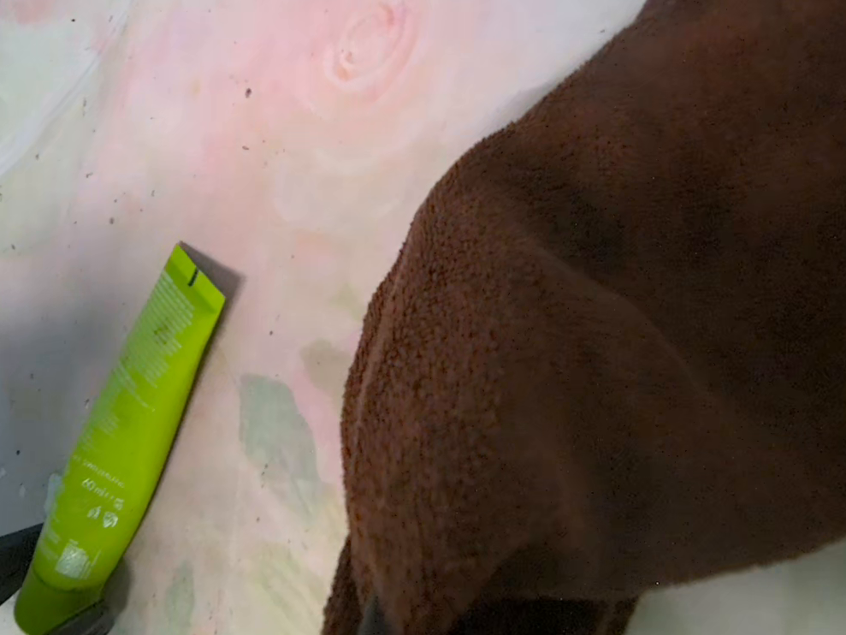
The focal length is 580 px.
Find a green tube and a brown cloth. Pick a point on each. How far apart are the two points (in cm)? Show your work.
Green tube: pixel (121, 453), depth ≈ 21.7 cm
Brown cloth: pixel (662, 253), depth ≈ 11.1 cm
Offset in the image plane ≈ 16.9 cm
Depth offset = 21.7 - 11.1 = 10.6 cm
Total distance = √(offset in the image plane² + depth offset²) = √(16.9² + 10.6²) = 19.9 cm
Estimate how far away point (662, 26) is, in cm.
12.0
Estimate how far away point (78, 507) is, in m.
0.217
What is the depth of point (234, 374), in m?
0.218
